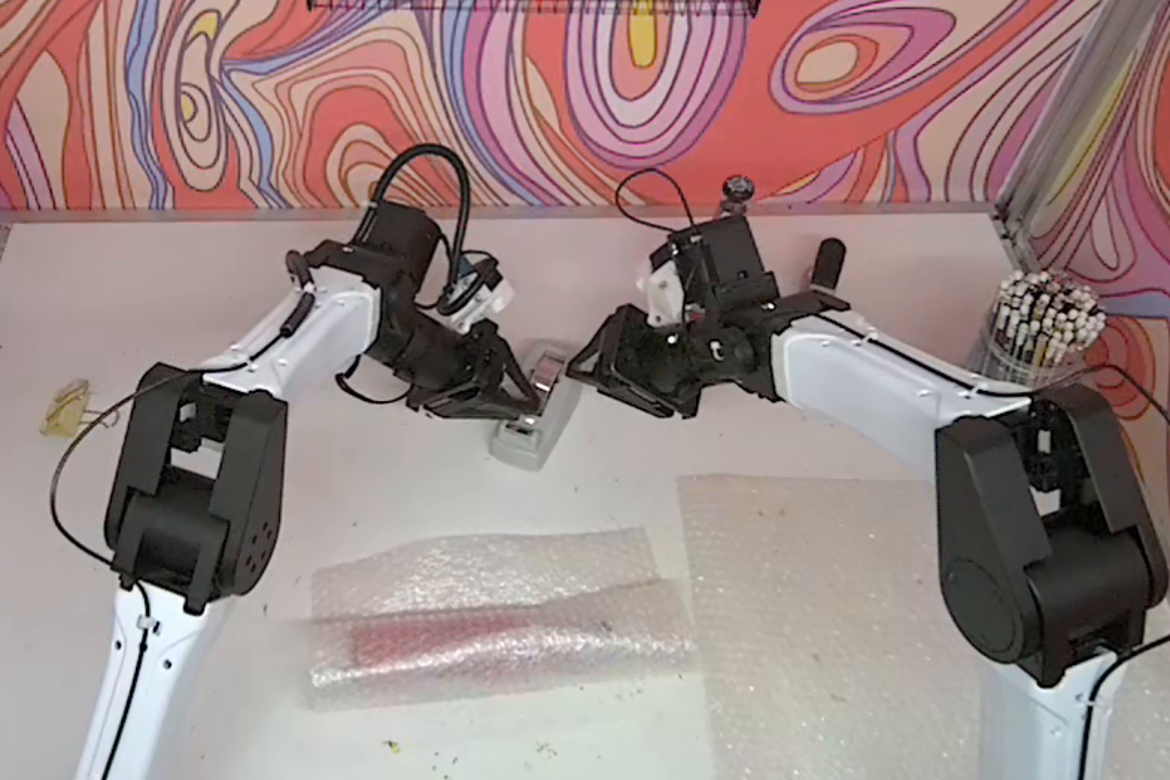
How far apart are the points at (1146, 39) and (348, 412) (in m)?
0.84
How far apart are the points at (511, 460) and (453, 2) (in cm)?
45.1
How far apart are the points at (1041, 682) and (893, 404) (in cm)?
16.2
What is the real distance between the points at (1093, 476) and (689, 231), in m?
0.34
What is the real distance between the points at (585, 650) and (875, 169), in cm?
68.9
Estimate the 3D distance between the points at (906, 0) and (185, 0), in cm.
70.6
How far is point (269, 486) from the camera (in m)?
0.66
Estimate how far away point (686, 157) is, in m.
1.22
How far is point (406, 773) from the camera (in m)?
0.85
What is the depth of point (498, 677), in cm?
84.8
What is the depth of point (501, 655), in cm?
84.7
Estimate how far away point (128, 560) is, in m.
0.66
